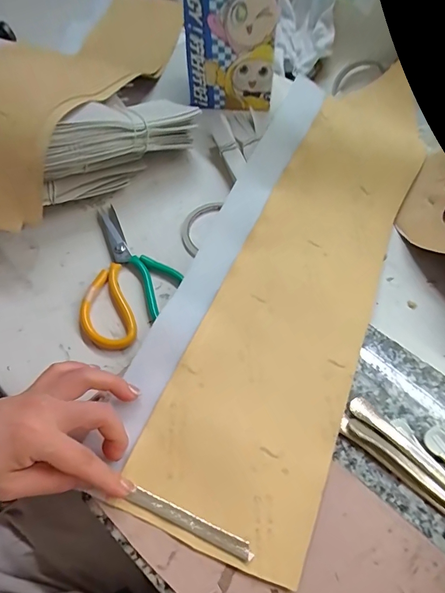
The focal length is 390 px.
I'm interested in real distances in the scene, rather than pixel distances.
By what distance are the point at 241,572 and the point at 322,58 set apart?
78.1cm

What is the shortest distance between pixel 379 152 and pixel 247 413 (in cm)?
35.5

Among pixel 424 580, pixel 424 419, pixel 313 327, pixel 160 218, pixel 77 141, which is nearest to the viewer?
pixel 424 580

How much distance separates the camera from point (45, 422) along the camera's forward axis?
0.27 metres

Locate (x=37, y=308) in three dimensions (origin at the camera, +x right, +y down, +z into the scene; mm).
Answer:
(-196, 14, 419)

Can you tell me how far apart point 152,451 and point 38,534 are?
0.18 meters

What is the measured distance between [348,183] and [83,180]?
0.32 meters

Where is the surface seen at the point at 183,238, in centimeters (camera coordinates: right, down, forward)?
(-4.6, -7.0, 47.7)

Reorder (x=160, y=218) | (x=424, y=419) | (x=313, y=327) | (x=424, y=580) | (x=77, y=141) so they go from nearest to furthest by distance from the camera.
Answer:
1. (x=424, y=580)
2. (x=424, y=419)
3. (x=313, y=327)
4. (x=77, y=141)
5. (x=160, y=218)

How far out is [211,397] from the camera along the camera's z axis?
33.1 cm

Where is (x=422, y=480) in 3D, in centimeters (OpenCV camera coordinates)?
(15.6, 14.3, 29.0)

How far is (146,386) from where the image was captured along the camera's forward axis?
0.33 m

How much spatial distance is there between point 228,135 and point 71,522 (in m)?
0.49

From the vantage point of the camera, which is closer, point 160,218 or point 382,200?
point 382,200

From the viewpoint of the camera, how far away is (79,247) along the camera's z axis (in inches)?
18.17

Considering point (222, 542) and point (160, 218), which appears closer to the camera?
point (222, 542)

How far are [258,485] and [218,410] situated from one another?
2.65 inches

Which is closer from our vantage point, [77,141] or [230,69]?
[77,141]

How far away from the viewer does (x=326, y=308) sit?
389mm

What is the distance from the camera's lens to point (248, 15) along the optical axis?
51.1 centimetres

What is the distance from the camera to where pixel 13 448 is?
9.87 inches

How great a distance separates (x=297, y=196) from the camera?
0.44m

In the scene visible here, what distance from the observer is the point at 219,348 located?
14.04 inches
